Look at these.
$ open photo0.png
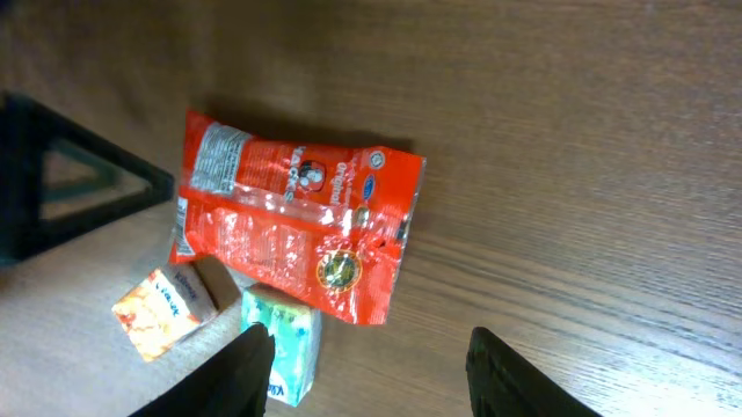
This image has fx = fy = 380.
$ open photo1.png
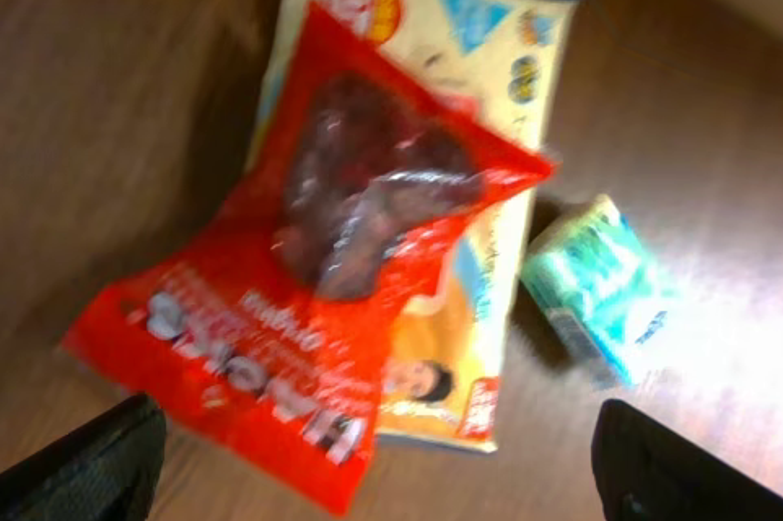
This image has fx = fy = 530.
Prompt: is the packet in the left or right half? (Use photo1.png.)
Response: right

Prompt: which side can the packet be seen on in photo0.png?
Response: left

